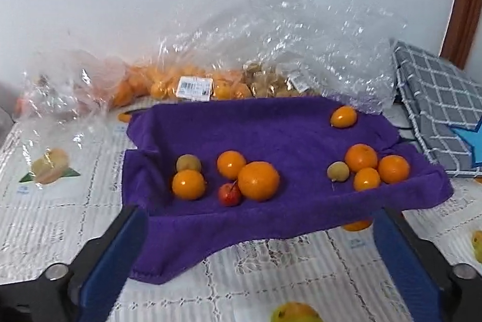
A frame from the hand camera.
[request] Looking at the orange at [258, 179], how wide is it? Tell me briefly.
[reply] It's about 4.2cm across.
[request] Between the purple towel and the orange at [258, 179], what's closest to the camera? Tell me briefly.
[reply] That's the orange.
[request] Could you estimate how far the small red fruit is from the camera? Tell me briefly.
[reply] Maybe 30.2cm.
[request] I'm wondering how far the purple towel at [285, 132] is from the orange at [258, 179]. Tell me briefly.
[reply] The distance is about 14.5cm.
